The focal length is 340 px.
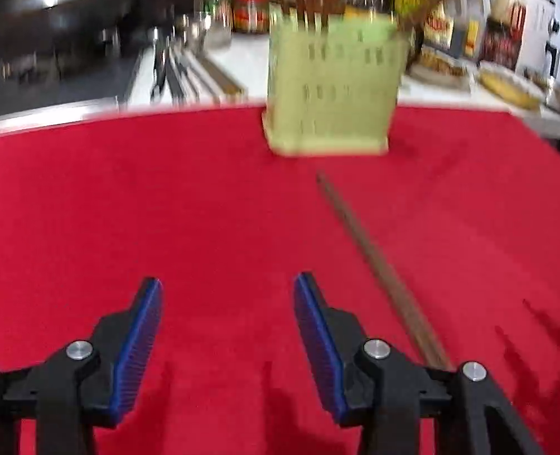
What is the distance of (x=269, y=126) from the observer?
1.187ft

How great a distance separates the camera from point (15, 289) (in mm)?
194

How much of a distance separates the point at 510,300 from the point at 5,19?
0.67m

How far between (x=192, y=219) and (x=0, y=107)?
422 mm

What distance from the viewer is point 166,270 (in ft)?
0.75

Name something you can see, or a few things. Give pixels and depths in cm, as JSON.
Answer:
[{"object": "white counter", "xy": [243, 65], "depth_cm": 54.8}]

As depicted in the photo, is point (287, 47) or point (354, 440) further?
point (287, 47)

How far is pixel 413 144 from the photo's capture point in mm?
393

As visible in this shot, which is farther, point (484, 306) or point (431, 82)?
point (431, 82)

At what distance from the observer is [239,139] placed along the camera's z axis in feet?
1.18

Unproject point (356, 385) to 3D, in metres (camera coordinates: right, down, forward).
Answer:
(0.019, 0.037, 0.074)

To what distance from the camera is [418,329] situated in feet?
0.70

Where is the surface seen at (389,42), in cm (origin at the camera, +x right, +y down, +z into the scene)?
(11.1, -17.2, 28.3)

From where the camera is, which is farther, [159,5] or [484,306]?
[159,5]

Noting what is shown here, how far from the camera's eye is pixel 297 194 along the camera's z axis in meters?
0.30

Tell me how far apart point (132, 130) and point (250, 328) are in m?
0.27

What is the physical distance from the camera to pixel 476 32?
729mm

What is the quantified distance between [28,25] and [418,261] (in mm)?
562
